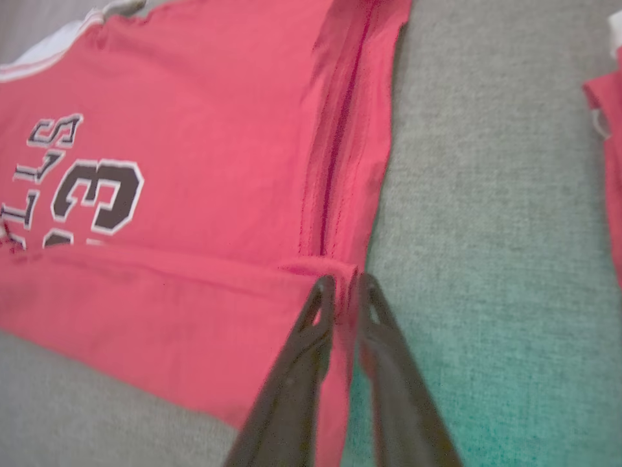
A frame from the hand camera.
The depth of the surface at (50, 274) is 190 mm.
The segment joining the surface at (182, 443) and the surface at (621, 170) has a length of 197 mm.
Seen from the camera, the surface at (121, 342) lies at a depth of 158 mm.
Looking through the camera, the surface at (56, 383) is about 189 mm away.
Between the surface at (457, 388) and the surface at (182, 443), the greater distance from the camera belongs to the surface at (182, 443).
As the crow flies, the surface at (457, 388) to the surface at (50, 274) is 219 mm.
